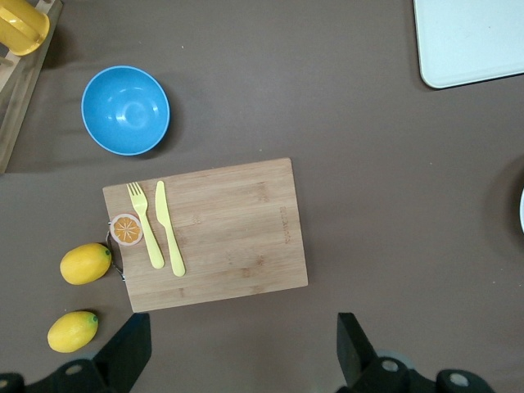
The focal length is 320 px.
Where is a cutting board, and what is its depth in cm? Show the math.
Position in the image: (235, 220)
Edge pixels: (119, 249), (299, 221)
Apparent size = √((299 − 119)² + (249 − 221)²) = 182 px
Physical size ≈ 32.3 cm
Depth = focal length × physical size ÷ apparent size = 320 × 32.3 ÷ 182 = 56.8 cm
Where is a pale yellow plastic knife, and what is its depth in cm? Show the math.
Position in the image: (160, 201)
Edge pixels: (156, 185), (179, 276)
Apparent size = √((179 − 156)² + (276 − 185)²) = 94 px
Physical size ≈ 16.8 cm
Depth = focal length × physical size ÷ apparent size = 320 × 16.8 ÷ 94 = 57.2 cm
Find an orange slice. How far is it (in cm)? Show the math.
Position in the image: (124, 227)
Edge pixels: (110, 229), (142, 229)
Apparent size = 142 − 110 = 32 px
Physical size ≈ 5.6 cm
Depth = focal length × physical size ÷ apparent size = 320 × 5.6 ÷ 32 = 56.0 cm
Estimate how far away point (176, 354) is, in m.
0.612
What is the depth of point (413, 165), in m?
0.569
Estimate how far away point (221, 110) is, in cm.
54.3
